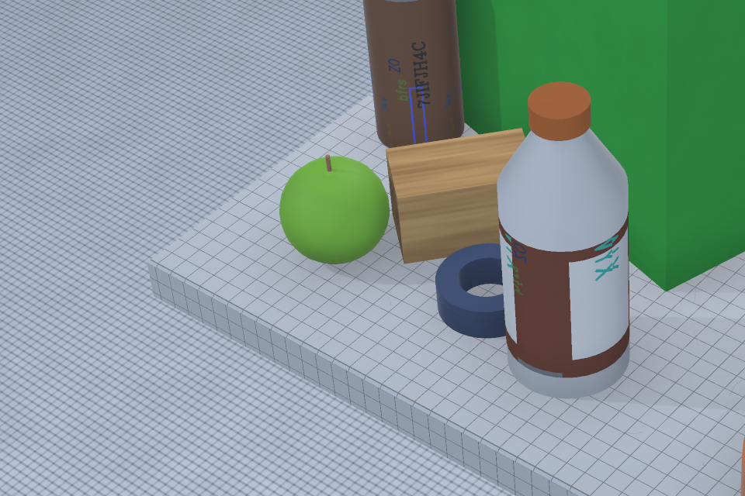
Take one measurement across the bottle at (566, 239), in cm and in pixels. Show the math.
Physical size: about 6.3 cm
Edges: (500, 242), (628, 238)
Size in pixels = sqrt((628 - 500)^2 + (242 - 238)^2) = 128 px
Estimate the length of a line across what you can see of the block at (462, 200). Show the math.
Physical size: about 6.1 cm
Edges: (453, 139), (469, 245)
Size in pixels = sqrt((469 - 453)^2 + (245 - 139)^2) = 107 px
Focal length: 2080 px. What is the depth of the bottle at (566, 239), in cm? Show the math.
Depth = focal length * physical size / size in pixels = 2080 * 6.3 / 128 = 102.4 cm
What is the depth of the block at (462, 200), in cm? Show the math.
Depth = focal length * physical size / size in pixels = 2080 * 6.1 / 107 = 118.6 cm
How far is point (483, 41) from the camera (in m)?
1.197
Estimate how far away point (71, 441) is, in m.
2.064
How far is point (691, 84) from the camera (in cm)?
105.2
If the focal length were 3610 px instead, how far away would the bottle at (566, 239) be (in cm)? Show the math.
Depth = focal length * physical size / size in pixels = 3610 * 6.3 / 128 = 177.7 cm
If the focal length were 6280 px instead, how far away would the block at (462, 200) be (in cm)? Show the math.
Depth = focal length * physical size / size in pixels = 6280 * 6.1 / 107 = 358.0 cm
